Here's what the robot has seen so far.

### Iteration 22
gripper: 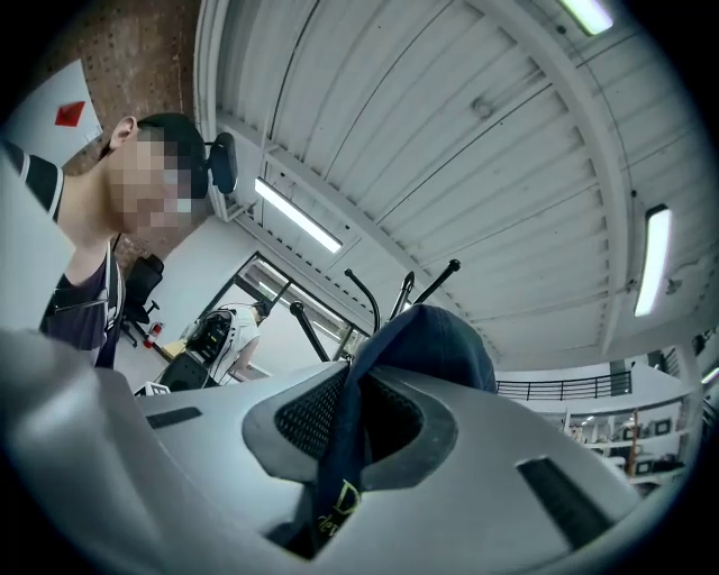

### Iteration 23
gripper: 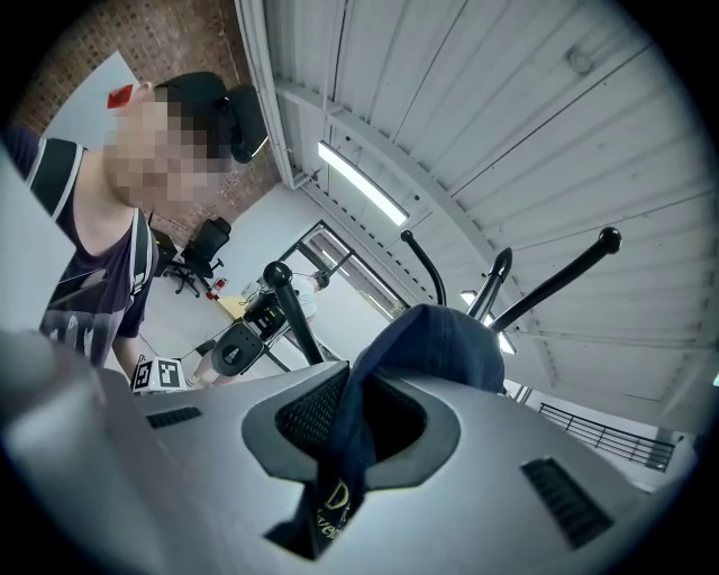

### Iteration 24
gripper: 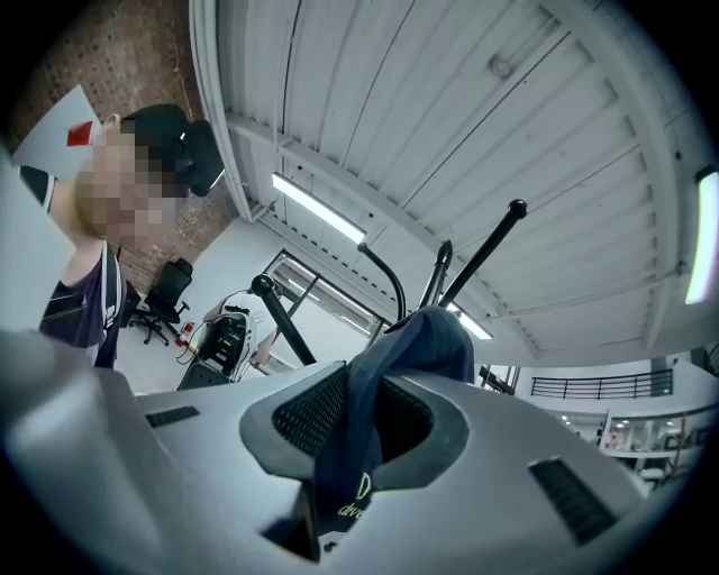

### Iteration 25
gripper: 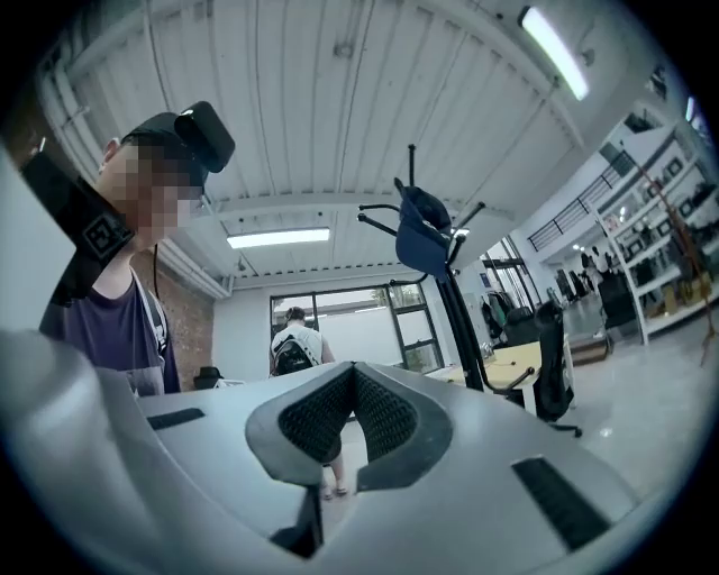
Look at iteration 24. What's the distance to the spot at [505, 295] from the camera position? 1.65 meters
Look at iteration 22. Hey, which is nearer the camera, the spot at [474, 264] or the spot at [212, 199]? The spot at [474, 264]
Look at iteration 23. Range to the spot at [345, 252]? 3.42 meters
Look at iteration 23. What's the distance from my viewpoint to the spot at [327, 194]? 3.03 meters
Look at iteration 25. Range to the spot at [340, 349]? 3.29 meters
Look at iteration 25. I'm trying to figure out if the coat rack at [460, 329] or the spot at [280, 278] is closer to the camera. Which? The coat rack at [460, 329]
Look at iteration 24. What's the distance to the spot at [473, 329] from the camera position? 1.90 meters
